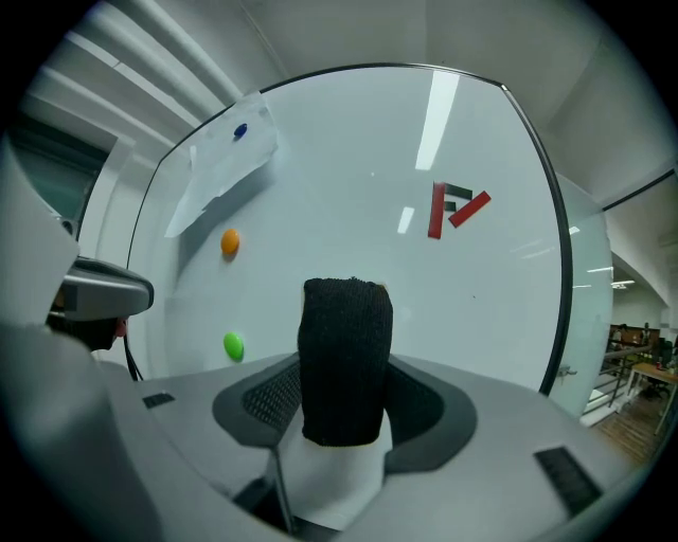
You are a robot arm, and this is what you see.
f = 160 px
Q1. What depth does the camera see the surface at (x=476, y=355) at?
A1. The camera is 0.097 meters from the surface at (x=476, y=355).

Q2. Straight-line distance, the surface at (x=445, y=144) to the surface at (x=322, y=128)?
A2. 0.145 meters or so.

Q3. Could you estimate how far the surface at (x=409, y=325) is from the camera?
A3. Close to 0.114 meters.

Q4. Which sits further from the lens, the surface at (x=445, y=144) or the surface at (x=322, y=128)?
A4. The surface at (x=322, y=128), by depth.

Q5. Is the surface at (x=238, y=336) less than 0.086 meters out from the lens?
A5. no

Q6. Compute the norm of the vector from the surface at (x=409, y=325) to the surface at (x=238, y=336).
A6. 0.172 meters

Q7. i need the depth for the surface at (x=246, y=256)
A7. 0.161 meters from the camera.

